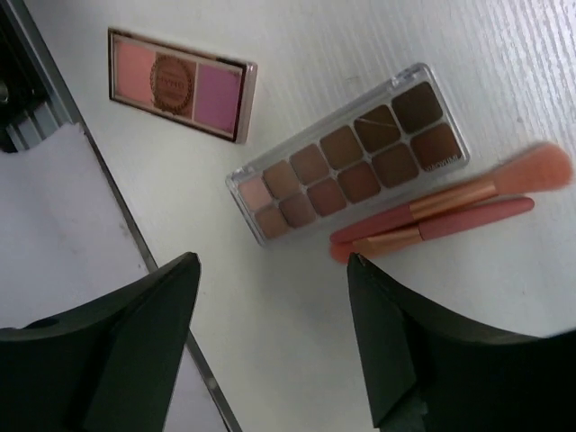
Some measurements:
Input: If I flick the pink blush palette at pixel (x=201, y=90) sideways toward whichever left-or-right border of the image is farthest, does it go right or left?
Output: right
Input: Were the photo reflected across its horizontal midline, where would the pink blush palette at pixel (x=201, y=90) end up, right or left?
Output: left
